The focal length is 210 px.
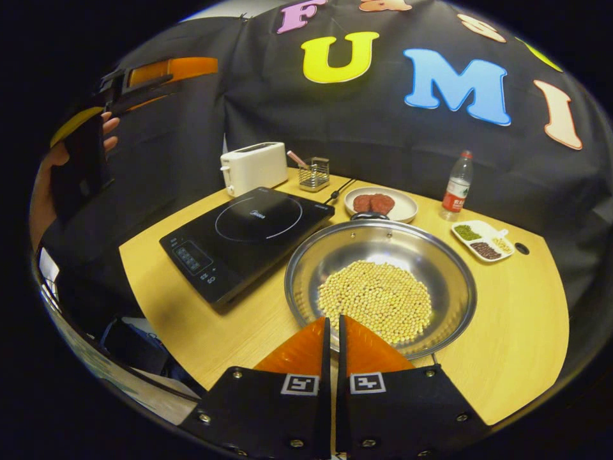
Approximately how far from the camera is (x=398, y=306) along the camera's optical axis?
26.5cm

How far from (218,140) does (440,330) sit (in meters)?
1.093

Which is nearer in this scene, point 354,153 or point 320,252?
point 320,252

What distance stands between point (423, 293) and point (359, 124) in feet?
2.112

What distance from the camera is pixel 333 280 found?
1.053 ft

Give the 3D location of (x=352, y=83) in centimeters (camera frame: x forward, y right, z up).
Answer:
(53.6, 14.1, 59.5)

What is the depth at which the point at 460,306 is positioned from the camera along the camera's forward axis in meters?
0.207

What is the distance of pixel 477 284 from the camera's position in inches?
10.99

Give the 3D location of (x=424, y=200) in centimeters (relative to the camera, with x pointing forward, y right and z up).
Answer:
(59.1, 38.7, 11.3)

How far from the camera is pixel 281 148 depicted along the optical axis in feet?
2.088

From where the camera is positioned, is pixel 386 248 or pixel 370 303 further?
pixel 386 248

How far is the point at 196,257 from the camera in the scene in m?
0.324

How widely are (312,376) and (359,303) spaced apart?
236 millimetres

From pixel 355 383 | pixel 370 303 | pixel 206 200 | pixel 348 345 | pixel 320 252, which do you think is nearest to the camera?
pixel 355 383

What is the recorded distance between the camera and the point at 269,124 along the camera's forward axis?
0.765 metres

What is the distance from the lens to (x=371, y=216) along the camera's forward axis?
1.389 feet

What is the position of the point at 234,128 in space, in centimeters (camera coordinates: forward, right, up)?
(79.5, -34.5, 52.7)

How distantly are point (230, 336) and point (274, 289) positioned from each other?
11.7 cm

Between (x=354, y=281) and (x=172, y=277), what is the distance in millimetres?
362

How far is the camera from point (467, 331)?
203mm

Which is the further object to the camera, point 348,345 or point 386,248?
point 386,248

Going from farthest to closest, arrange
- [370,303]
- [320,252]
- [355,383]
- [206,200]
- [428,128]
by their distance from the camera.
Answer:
1. [206,200]
2. [428,128]
3. [320,252]
4. [370,303]
5. [355,383]

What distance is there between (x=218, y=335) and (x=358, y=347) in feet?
0.807
